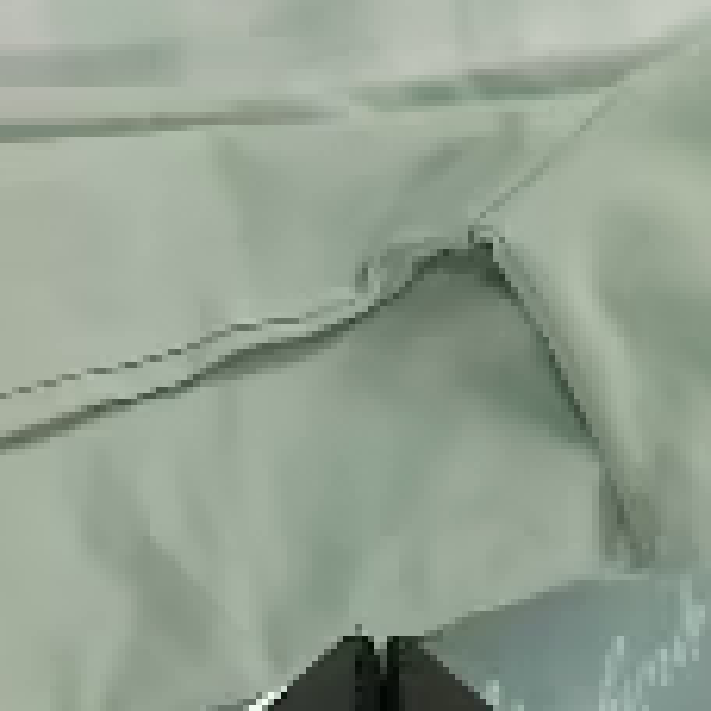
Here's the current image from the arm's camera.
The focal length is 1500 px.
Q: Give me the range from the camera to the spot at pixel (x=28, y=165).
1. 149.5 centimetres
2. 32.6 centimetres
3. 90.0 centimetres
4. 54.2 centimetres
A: 2
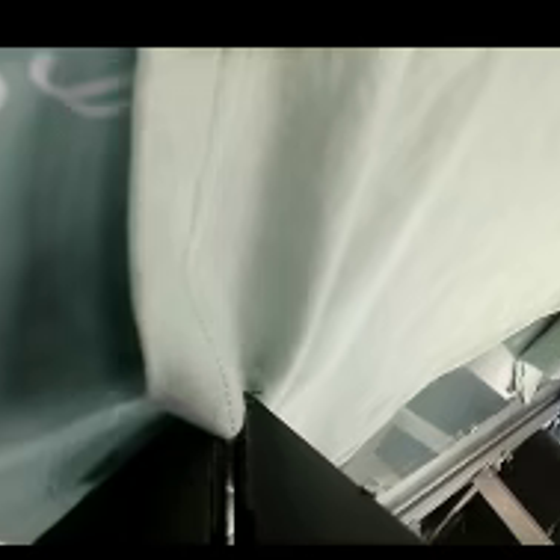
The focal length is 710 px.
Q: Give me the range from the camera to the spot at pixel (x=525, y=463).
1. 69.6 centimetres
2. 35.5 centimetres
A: 1
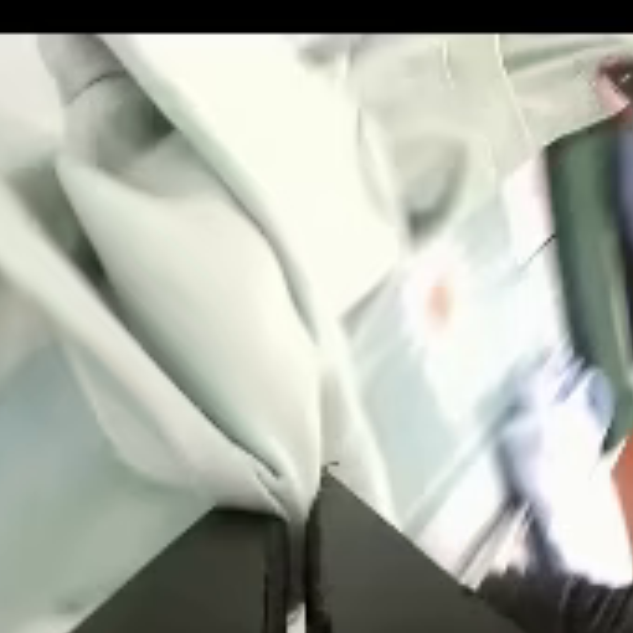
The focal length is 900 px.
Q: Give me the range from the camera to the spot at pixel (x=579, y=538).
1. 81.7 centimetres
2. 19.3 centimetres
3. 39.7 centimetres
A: 1
